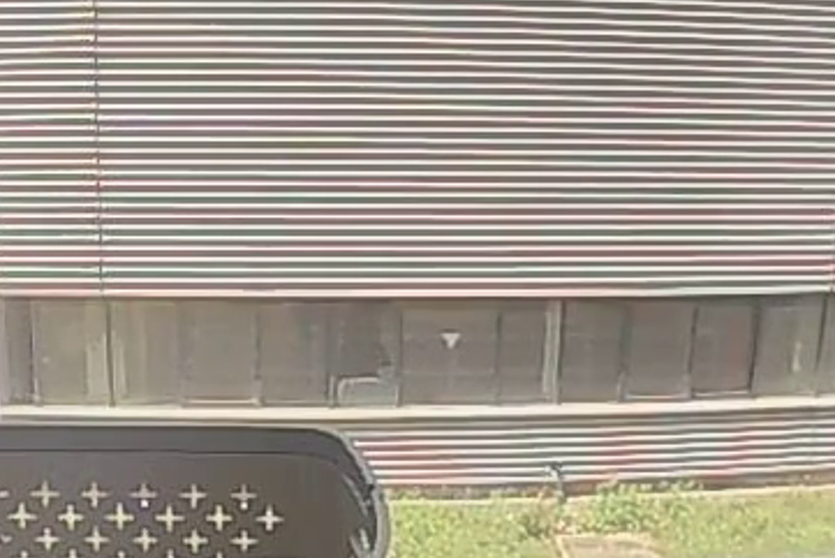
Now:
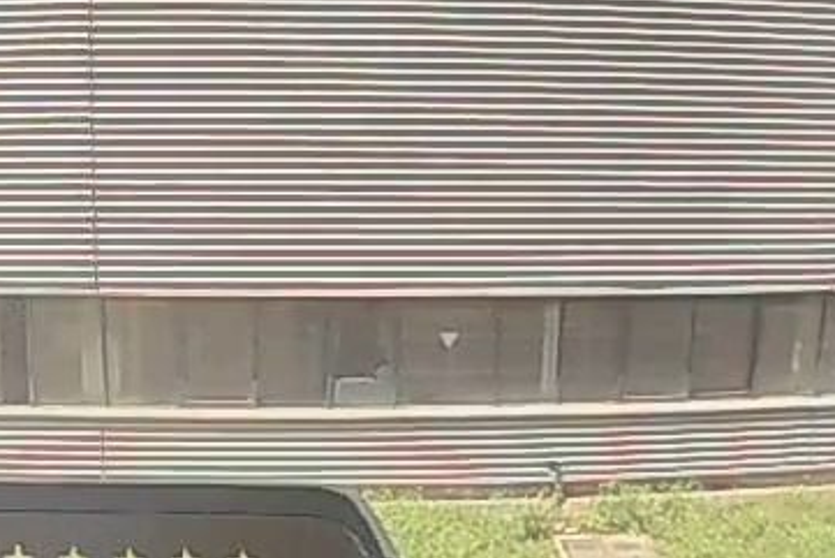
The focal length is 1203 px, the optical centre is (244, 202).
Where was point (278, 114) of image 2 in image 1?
[278, 101]
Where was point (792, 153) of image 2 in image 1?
[747, 138]
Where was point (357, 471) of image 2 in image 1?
[350, 426]
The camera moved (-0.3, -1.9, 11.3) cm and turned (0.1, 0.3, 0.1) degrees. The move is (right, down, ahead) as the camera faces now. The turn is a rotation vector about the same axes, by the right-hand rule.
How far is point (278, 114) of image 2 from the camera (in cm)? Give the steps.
In image 1: (278, 101)
Lens distortion: small
Without the rotation = (278, 101) rotated by (-0.1, -0.3, -0.1) degrees = (272, 103)
Parallax in y = 103 - 114 = -11 px
Pixels from centre = 103 - 202 = -99 px
Depth = (focal length · move down - pixels from centre · move ahead) / parallax = (1203 · (-1.9) - (-99) · 11.3) / (-11) = (-2285.7 - (-1118.7)) / (-11) = -1167 / (-11) = 106.1 cm
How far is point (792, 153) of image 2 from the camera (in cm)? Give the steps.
In image 1: (747, 138)
Lens distortion: too large to triangulate
Estimated depth ≈ 106.2 cm
